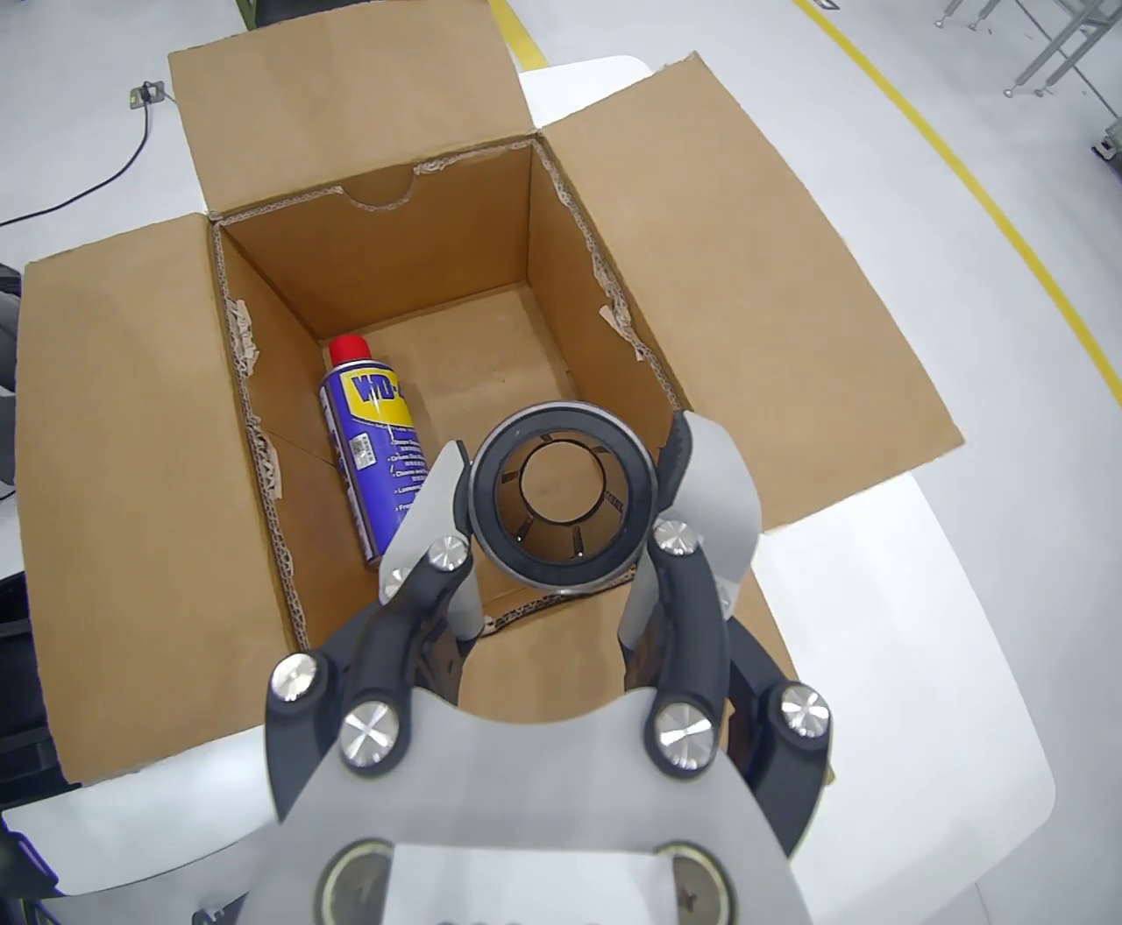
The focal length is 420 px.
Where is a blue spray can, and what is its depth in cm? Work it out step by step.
Position in the image: (376, 437)
Edge pixels: (337, 455), (416, 433)
Span in pixels = √((416 - 337)² + (455 - 433)²) = 82 px
Physical span ≈ 5.9 cm
Distance from the camera = focal length × physical span / span in pixels = 420 × 5.9 / 82 = 30.2 cm
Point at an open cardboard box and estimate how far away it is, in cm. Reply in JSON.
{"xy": [745, 291], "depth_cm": 23.9}
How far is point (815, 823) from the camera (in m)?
0.316
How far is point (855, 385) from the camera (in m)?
0.219
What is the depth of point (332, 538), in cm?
25.8
